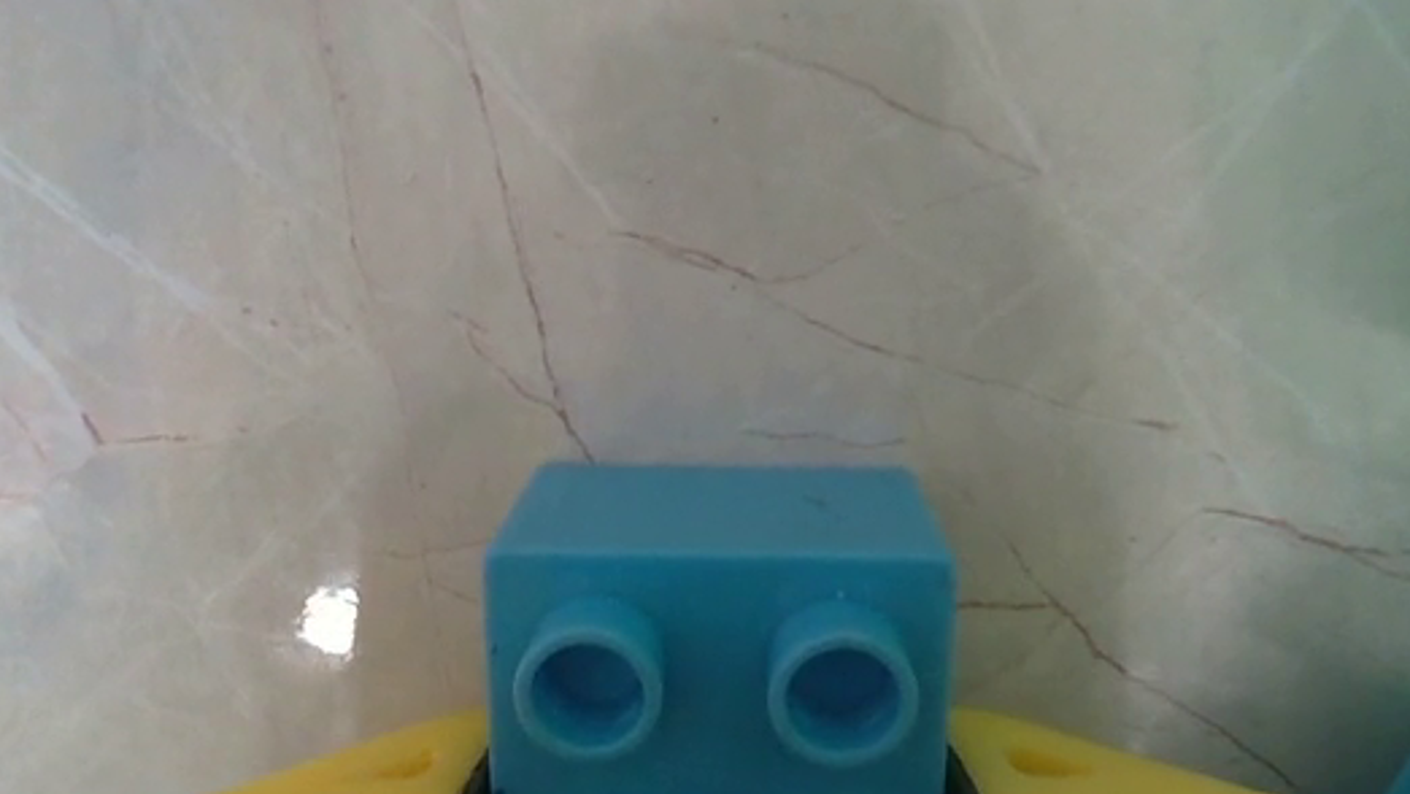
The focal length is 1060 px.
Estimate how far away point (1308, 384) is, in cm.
8.5
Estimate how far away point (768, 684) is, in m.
0.070
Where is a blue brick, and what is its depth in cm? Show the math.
Pixel: (719, 752)
Edges: (490, 735), (946, 735)
Apparent size = 946 − 490 = 456 px
Real size ≈ 3.0 cm
Distance = focal length × real size ÷ apparent size = 1060 × 3.0 ÷ 456 = 7.0 cm
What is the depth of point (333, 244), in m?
0.085
